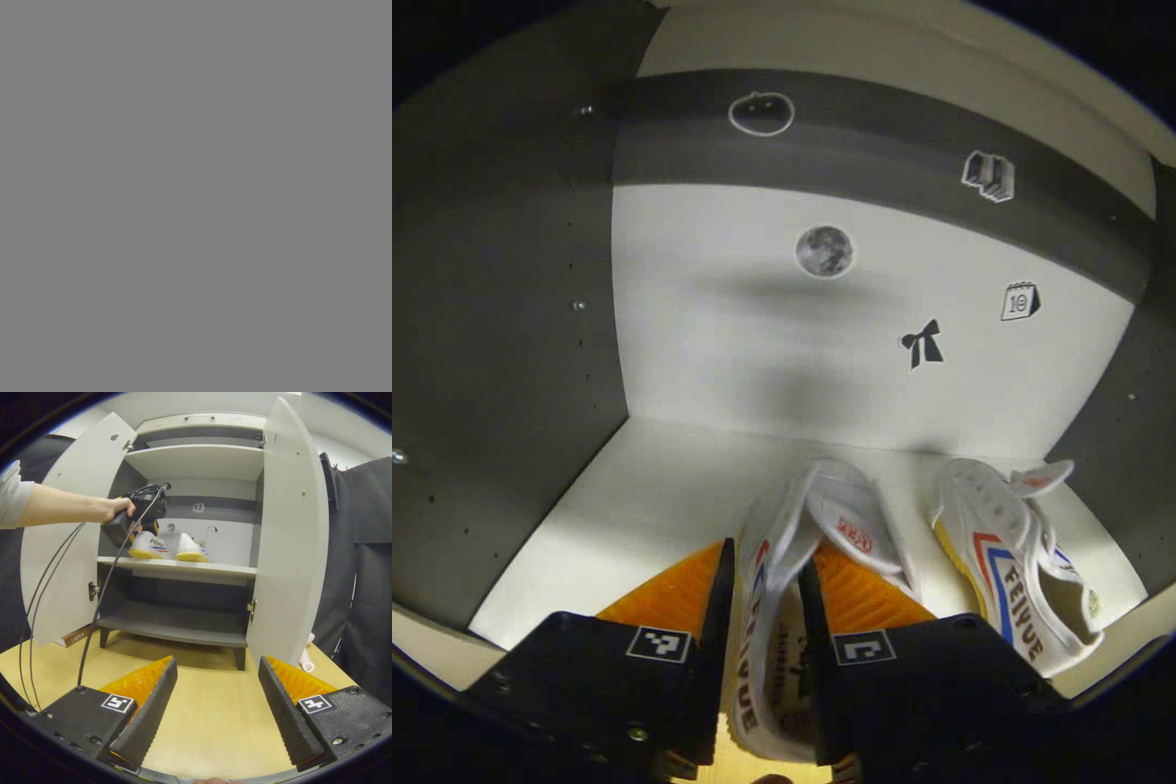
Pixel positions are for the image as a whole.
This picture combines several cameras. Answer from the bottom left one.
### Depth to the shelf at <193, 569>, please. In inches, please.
It's roughly 17.7 inches from the lens.

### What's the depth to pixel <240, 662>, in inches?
It's 18.1 inches away.

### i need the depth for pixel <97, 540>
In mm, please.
About 450 millimetres from the camera.

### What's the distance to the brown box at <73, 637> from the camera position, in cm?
48.9 centimetres or so.

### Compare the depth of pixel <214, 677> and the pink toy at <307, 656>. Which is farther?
I'd go with the pink toy at <307, 656>.

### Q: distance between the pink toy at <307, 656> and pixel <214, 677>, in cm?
Approximately 36.4 centimetres.

